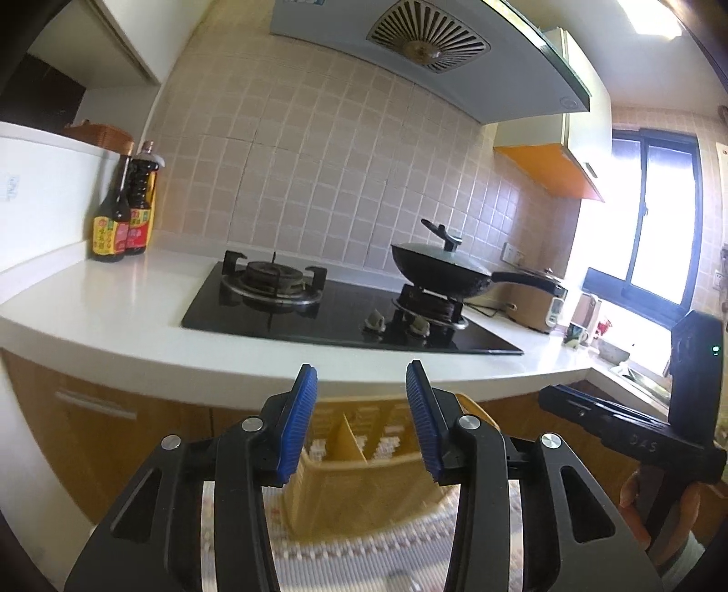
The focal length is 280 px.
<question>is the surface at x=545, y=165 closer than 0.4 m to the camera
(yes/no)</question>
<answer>no</answer>
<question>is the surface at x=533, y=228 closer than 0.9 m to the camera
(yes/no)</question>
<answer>no</answer>
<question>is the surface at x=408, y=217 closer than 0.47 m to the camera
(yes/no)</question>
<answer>no</answer>
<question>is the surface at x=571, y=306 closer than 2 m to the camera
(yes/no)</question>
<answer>yes</answer>
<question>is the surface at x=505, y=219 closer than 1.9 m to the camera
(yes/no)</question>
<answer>yes</answer>
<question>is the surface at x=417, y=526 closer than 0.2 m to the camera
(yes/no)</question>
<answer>no</answer>
